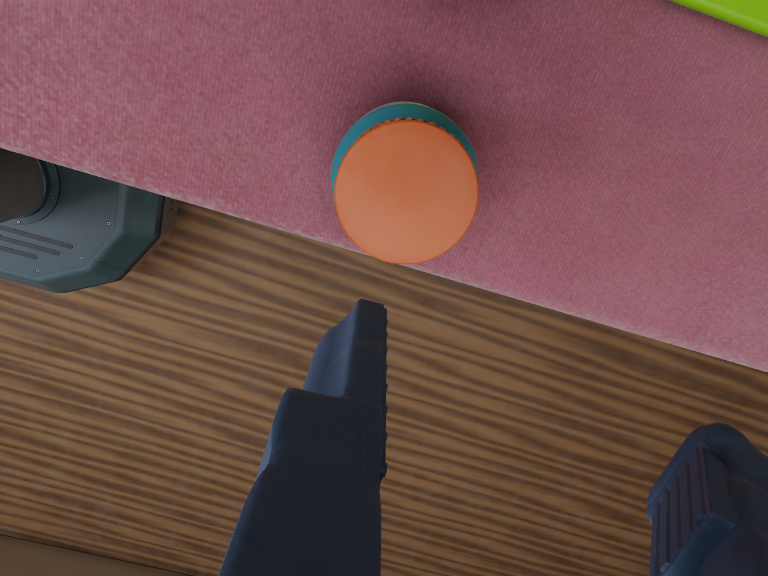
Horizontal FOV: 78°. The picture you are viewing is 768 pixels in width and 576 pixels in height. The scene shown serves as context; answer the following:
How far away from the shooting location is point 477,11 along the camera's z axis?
0.280m

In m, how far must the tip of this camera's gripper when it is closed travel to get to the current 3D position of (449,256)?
0.201

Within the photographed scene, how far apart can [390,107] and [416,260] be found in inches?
3.25

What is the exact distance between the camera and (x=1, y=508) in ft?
4.876

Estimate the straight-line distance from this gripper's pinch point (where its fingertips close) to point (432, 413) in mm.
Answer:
1224

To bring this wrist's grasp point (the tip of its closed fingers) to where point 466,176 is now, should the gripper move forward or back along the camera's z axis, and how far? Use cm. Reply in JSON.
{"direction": "forward", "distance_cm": 7.8}

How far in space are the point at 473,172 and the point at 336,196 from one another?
6.8cm

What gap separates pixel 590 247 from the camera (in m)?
0.335

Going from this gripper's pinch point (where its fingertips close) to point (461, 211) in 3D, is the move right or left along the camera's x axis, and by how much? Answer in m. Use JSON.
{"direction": "right", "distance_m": 0.041}

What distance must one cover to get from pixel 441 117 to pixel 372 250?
80mm

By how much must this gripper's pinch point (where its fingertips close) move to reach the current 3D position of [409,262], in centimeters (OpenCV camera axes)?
(1.6, -3.3, 9.5)

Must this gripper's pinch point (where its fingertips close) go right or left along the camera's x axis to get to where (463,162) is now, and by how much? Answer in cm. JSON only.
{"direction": "right", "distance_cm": 4.1}

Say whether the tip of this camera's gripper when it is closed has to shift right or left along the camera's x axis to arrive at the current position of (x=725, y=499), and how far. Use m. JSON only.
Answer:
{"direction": "right", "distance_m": 0.080}

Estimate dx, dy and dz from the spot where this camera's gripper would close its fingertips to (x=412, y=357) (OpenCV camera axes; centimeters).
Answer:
(7.8, 16.5, 110.1)

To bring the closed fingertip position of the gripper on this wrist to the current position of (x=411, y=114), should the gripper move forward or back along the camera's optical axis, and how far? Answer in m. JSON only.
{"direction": "forward", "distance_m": 0.096}

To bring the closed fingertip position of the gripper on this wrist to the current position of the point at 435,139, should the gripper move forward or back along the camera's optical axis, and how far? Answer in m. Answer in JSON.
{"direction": "forward", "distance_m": 0.071}

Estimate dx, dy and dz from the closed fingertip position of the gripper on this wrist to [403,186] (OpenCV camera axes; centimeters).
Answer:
(1.2, -6.9, 8.0)

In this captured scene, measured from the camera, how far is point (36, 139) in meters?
0.312

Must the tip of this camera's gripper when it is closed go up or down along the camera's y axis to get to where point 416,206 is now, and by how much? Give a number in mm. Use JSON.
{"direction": "up", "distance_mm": 60}

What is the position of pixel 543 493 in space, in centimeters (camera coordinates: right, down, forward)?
(48.4, 62.4, 142.8)
